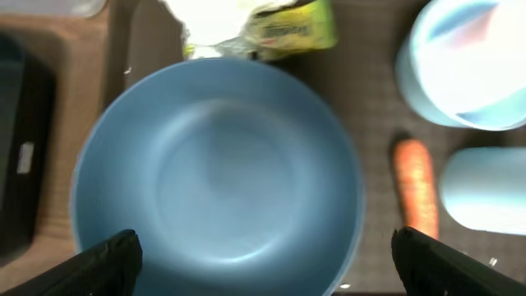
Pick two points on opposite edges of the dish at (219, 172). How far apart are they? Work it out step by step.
True size ≈ 19.8 cm
Edges: (76, 177), (360, 177)
Size in the image = 360 − 76 = 284 px
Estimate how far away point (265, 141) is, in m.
0.238
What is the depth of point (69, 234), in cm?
22.0
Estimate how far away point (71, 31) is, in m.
0.240
